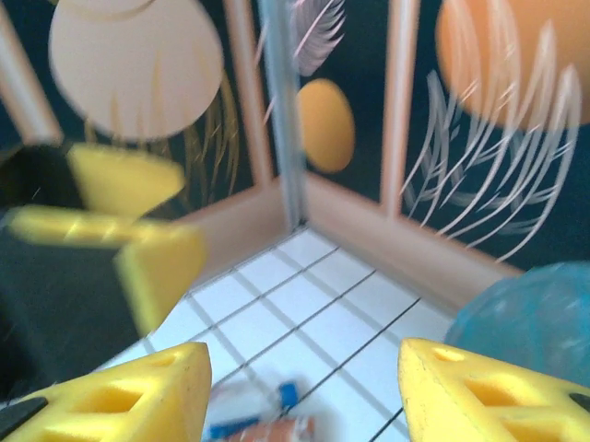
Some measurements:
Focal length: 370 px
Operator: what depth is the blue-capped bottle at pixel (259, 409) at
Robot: 18.6 in
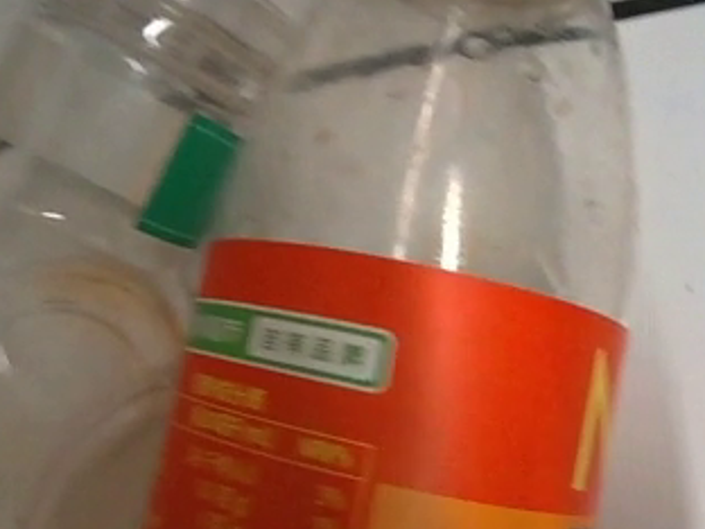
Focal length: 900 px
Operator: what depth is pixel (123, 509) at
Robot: 5.6 in
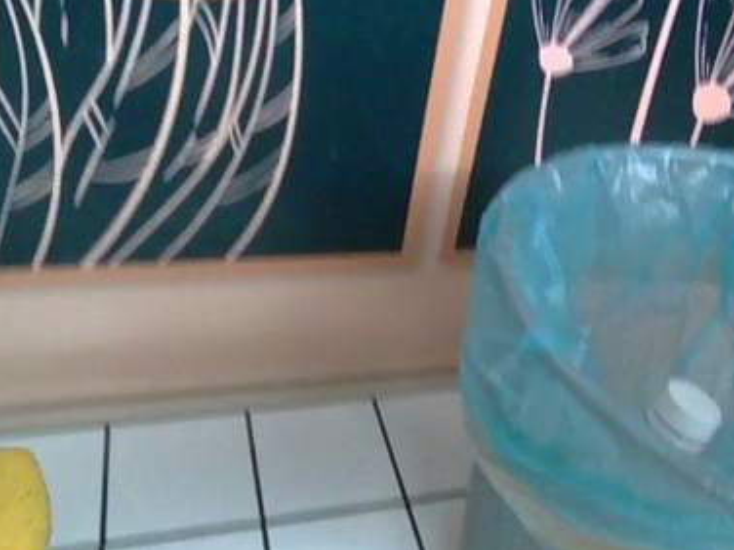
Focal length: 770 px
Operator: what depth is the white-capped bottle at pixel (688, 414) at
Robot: 16.6 in
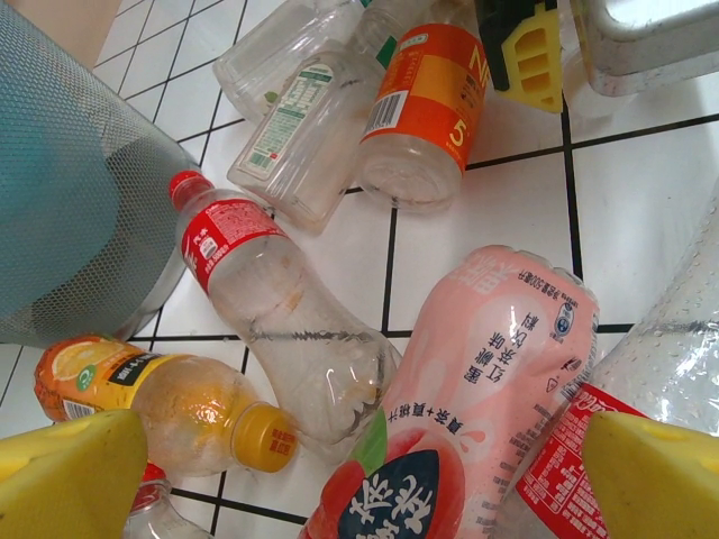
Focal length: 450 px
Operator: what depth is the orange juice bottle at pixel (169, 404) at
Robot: 9.4 in
